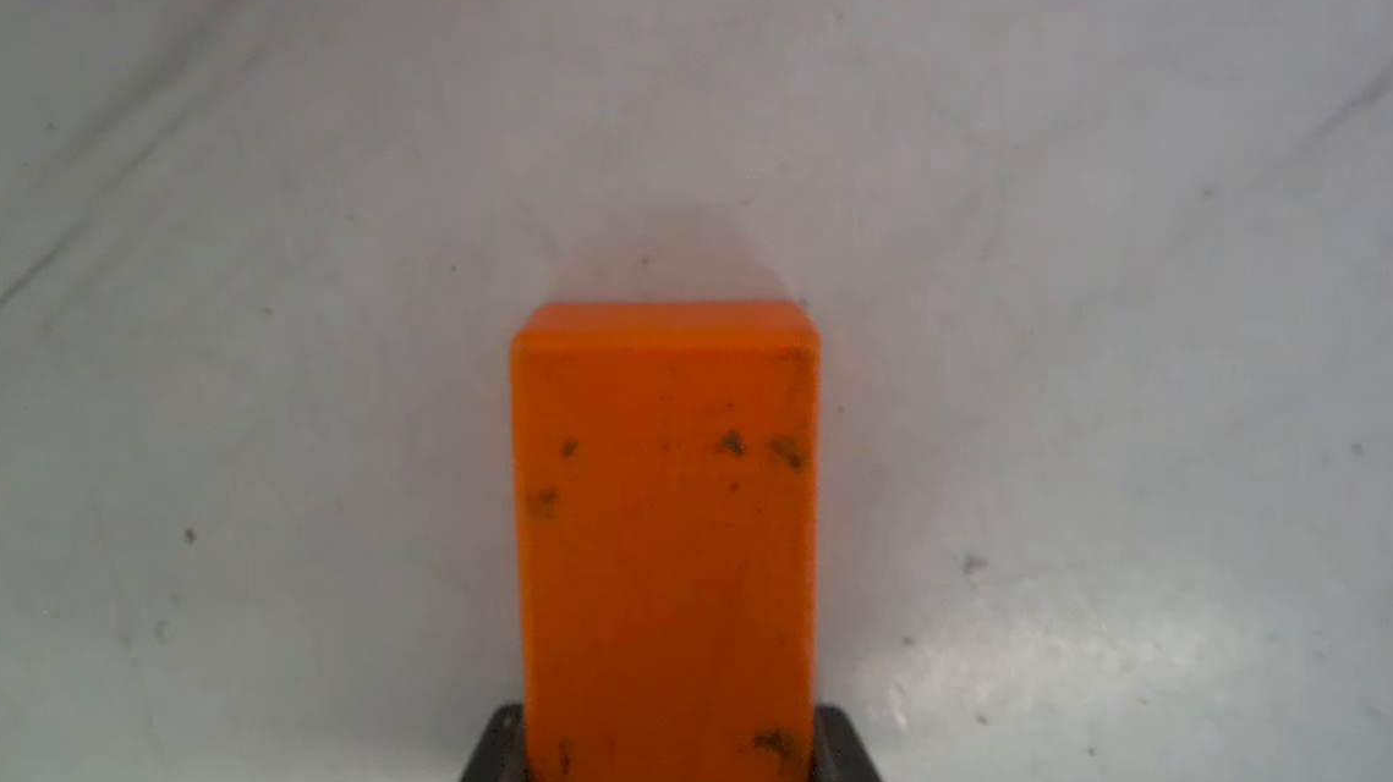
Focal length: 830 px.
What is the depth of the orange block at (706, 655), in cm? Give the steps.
Real span ≈ 2.6 cm
Opposite edges: (525, 655), (812, 655)
Span in the image = 812 − 525 = 287 px
Distance from the camera = focal length × real span ÷ span in the image = 830 × 2.6 ÷ 287 = 7.5 cm
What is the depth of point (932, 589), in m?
0.09
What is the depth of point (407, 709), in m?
0.10
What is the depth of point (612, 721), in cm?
7.7
